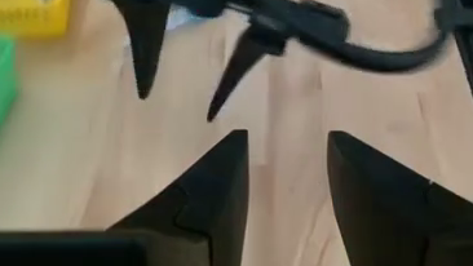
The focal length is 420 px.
[request] Which way, right or left, is the correct direction to pan the camera to centre the yellow tray at (3,5)?
[reply] left
[request] Where would you grab the yellow tray at (3,5), its right or left side, to pull it in toward the middle of the image?
[reply] right
